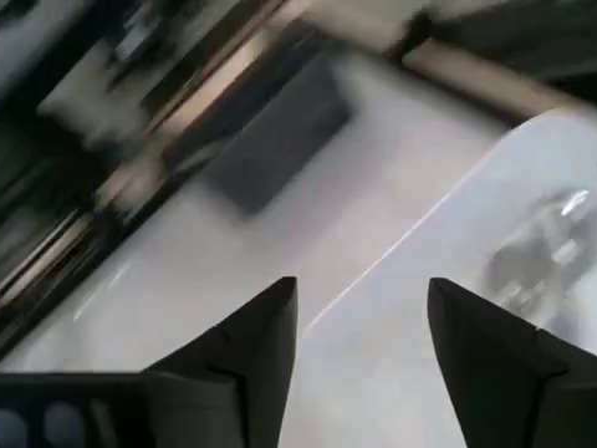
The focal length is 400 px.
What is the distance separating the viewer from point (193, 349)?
0.220ft

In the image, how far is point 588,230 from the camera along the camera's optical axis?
0.241m

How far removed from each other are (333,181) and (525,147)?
0.645ft

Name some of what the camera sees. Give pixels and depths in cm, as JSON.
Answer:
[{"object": "silver spoons", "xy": [541, 259], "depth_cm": 25.0}]

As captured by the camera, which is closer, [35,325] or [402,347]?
[402,347]

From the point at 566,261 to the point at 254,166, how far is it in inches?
10.58

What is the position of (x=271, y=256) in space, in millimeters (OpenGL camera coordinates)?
(-25, -32, -388)

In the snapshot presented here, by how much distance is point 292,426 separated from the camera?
29.0 centimetres

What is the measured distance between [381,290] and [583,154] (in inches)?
5.97

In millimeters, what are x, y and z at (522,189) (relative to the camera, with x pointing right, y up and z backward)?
(147, 22, -252)

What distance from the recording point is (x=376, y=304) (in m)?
0.268

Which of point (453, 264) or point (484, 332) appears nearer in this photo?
point (484, 332)

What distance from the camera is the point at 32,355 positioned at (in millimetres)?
531

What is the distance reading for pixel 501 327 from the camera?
72mm

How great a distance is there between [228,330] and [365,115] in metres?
0.380

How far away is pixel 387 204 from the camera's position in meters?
0.345

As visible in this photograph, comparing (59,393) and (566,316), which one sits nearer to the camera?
(59,393)

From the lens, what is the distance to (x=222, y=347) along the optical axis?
0.067 metres
